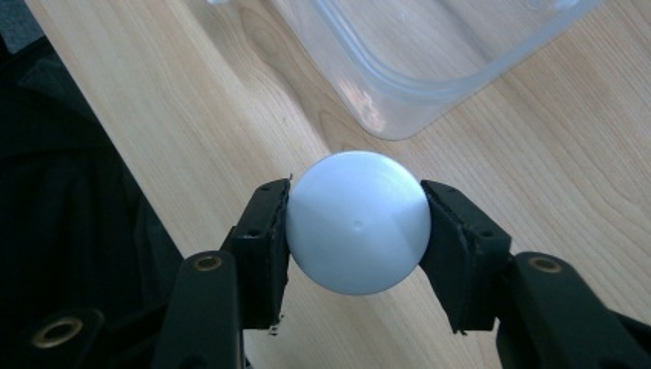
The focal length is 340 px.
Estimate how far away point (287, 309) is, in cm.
21.9
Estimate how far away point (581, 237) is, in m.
0.213
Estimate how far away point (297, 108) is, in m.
0.232
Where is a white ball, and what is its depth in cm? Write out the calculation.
Pixel: (358, 208)
Opposite edges: (308, 173), (408, 273)
Span in the image = sqrt((408 - 308)^2 + (273 - 173)^2) = 141 px
Real span: about 3.7 cm
Depth = focal length * real span / span in the image = 340 * 3.7 / 141 = 8.9 cm
